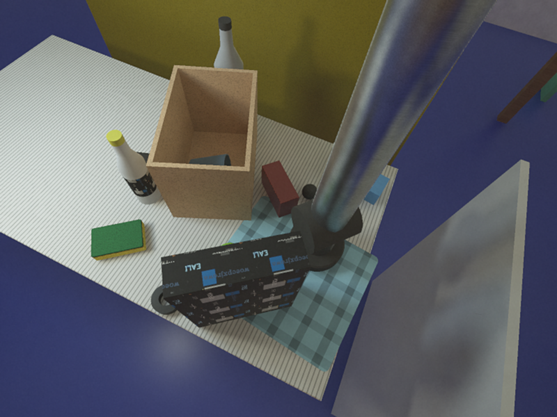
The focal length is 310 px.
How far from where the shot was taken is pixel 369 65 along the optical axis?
30.3 centimetres

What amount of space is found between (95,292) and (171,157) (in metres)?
1.204

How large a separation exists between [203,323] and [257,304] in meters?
0.132

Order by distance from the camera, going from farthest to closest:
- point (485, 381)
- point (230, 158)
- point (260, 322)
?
1. point (230, 158)
2. point (260, 322)
3. point (485, 381)

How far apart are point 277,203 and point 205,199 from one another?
0.580ft

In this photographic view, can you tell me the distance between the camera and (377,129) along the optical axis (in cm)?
34.2

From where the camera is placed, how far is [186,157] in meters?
0.857

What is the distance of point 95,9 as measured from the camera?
47.04 inches

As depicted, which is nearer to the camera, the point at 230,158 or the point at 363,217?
the point at 363,217

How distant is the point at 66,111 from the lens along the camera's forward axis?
937 mm

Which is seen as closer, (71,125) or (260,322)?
(260,322)

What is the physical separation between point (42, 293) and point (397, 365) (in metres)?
1.658

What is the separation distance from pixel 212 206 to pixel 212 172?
0.146 meters

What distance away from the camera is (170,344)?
1461 mm

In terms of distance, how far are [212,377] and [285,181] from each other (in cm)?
110.7

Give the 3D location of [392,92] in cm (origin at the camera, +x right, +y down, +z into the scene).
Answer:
(11.0, -11.3, 29.7)

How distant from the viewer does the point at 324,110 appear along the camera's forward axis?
1112 millimetres

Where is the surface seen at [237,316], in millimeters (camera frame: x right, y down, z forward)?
(-87, 231, 654)

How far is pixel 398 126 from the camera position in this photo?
0.333 meters

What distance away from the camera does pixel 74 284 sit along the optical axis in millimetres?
1566

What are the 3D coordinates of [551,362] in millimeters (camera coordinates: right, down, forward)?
(1356, 767, 1526)

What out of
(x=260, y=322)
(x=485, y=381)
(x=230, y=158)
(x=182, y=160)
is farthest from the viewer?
(x=230, y=158)
